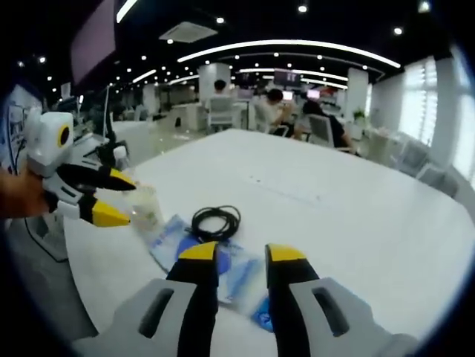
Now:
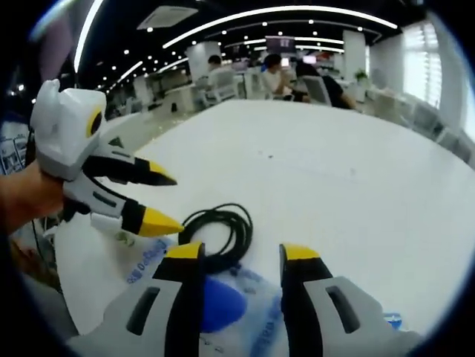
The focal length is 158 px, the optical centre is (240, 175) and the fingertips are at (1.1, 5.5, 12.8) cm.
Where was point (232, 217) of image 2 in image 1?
[228, 215]
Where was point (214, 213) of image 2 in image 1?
[217, 210]
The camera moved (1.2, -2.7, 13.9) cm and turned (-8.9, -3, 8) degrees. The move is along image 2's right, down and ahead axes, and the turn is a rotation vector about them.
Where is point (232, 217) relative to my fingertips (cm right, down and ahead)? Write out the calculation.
In image 1: (228, 215)
Lens distortion: small
Corrected for the turn = (228, 215) rotated by (8.9, 3, -8) degrees = (240, 190)
Parallax in y = 190 - 217 = -27 px
Pixels from centre = 190 - 175 = 15 px
Depth = (focal length × move down - pixels from centre × move ahead) / parallax = (158 × (-2.7) - 15 × 13.9) / (-27) = (-426.6 - 208.5) / (-27) = -635.1 / (-27) = 23.5 cm
Right of the camera ≈ -1.2 cm
Down from the camera ≈ 6.4 cm
Offset = (right, down, depth) - fingertips = (-1.2, 6.4, 23.5) - (1.1, 5.5, 12.8) = (-2.3, 0.9, 10.7) cm
Between the fingers? no
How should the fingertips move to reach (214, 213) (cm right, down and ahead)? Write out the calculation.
In image 1: (217, 210)
Lens distortion: small
Corrected for the turn = (217, 210) rotated by (8.9, 3, -8) degrees = (229, 187)
Parallax in y = 187 - 213 = -26 px
Pixels from centre = 187 - 175 = 12 px
Depth = (focal length × move down - pixels from centre × move ahead) / parallax = (158 × (-2.7) - 12 × 13.9) / (-26) = (-426.6 - 166.8) / (-26) = -593.4 / (-26) = 22.8 cm
Right of the camera = (x - centre x) × depth / focal length = (214 - 240) × 22.8 / 158 = -3.8 cm
Down from the camera = (y - centre y) × depth / focal length = (213 - 175) × 22.8 / 158 = 5.5 cm
Offset = (right, down, depth) - fingertips = (-3.8, 5.5, 22.8) - (1.1, 5.5, 12.8) = (-4.9, 0.0, 10.0) cm
Between the fingers? no
